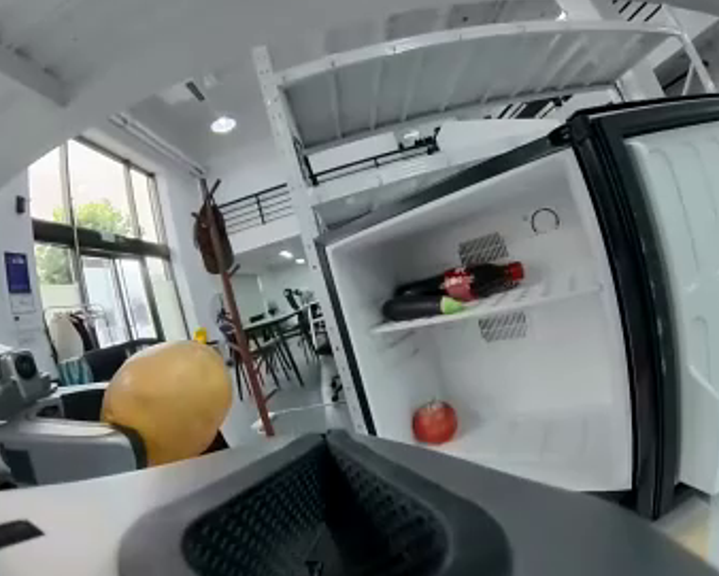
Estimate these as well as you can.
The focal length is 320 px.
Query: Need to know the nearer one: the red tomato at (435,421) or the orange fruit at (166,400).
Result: The orange fruit.
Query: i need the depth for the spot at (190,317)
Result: 18.7 feet.
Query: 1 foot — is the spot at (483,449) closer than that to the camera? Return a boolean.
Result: False
